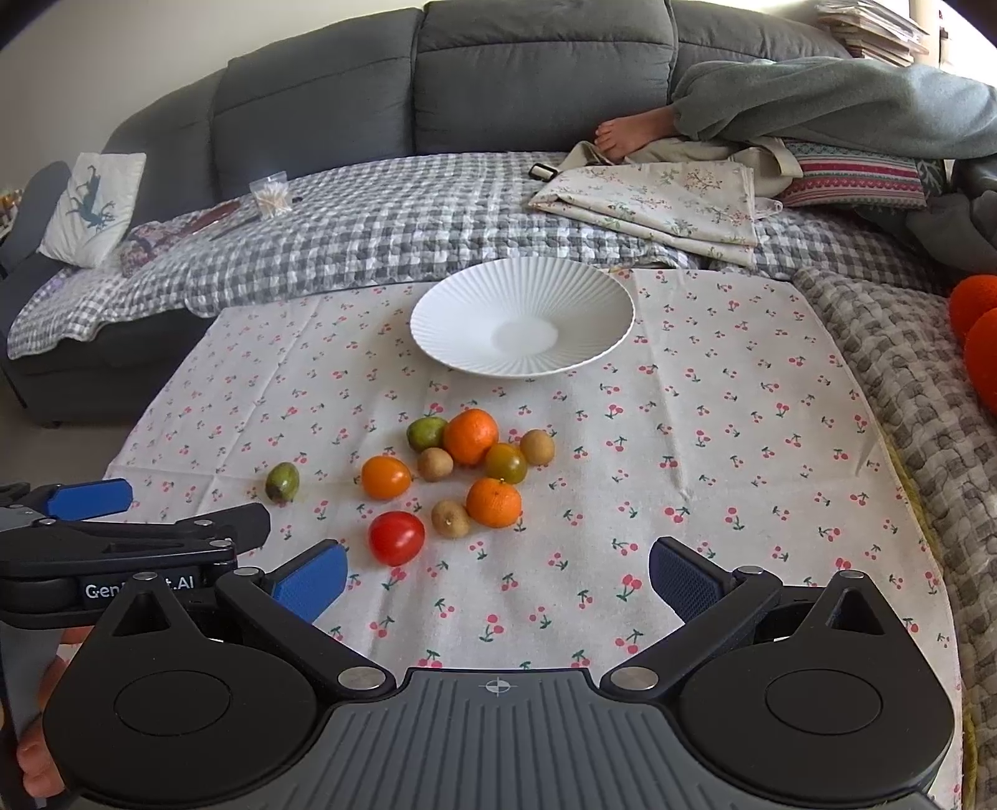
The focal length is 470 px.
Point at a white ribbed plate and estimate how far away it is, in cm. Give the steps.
Pixel: (514, 319)
Endpoints: (410, 324), (634, 311)
Size in pixels = sqrt((634 - 410)^2 + (324 - 311)^2) = 224 px
True size ≈ 21.5 cm
Distance from the camera = focal length * true size / size in pixels = 470 * 21.5 / 224 = 45.1 cm
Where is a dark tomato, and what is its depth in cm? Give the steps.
Pixel: (396, 535)
Endpoints: (396, 511), (396, 565)
Size in pixels = 565 - 511 = 54 px
True size ≈ 3.6 cm
Distance from the camera = focal length * true size / size in pixels = 470 * 3.6 / 54 = 31.3 cm
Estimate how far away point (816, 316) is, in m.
0.41
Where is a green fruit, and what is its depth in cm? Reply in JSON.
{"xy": [281, 479], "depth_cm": 34.5}
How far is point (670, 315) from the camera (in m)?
0.47
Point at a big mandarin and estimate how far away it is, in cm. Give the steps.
Pixel: (468, 434)
Endpoints: (451, 455), (490, 416)
Size in pixels = sqrt((490 - 451)^2 + (455 - 416)^2) = 55 px
True size ≈ 4.2 cm
Distance from the camera = focal length * true size / size in pixels = 470 * 4.2 / 55 = 35.9 cm
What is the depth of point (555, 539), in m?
0.31
